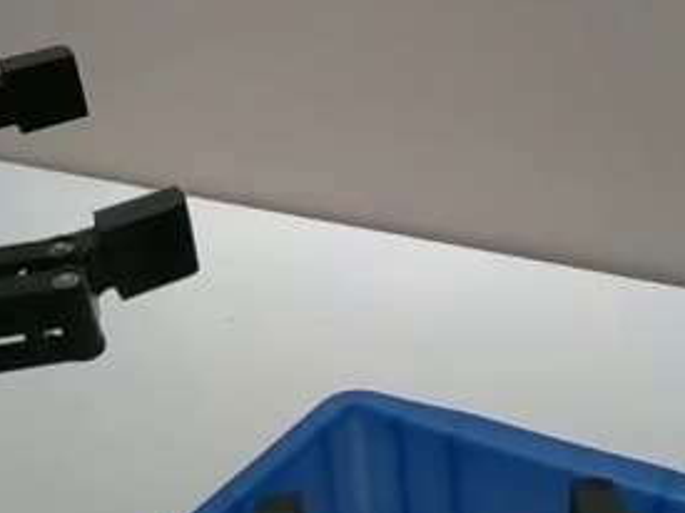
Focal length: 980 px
point (x=678, y=170) depth (from camera) ... 53.6 cm
point (x=225, y=90) distance to camera ... 69.8 cm
point (x=98, y=427) vs point (x=424, y=165) nearer ... point (x=98, y=427)
point (x=412, y=148) compared to point (x=681, y=300), nearer ... point (x=681, y=300)
3D dist point (x=225, y=90) to point (x=516, y=220) ... 23.0 cm
